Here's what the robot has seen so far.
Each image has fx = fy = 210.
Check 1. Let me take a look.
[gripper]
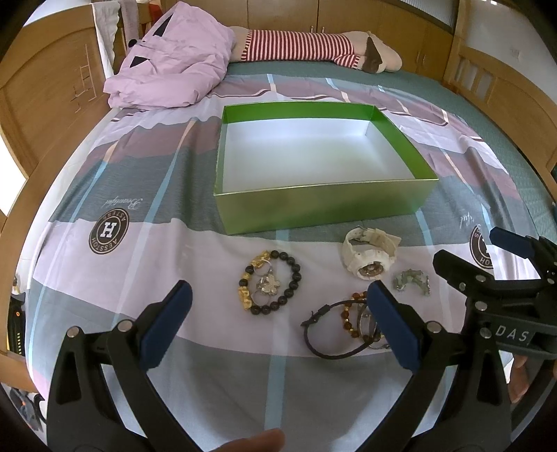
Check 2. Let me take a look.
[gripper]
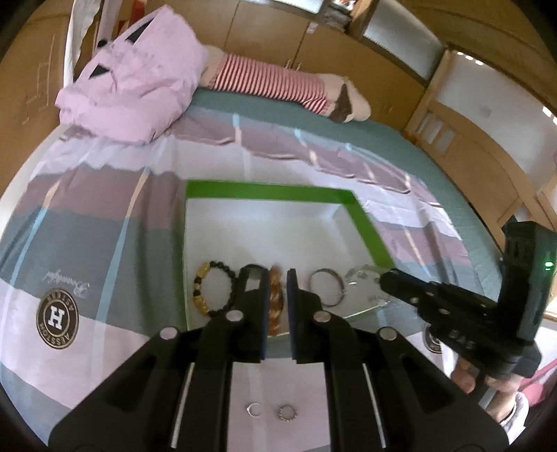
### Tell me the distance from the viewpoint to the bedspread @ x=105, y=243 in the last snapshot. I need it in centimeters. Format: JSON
{"estimate_cm": 22.9}

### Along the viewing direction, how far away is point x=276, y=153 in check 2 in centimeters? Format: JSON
{"estimate_cm": 51.1}

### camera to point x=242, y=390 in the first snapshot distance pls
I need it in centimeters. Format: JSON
{"estimate_cm": 15.4}

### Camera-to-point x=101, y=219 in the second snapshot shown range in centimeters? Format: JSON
{"estimate_cm": 24.9}

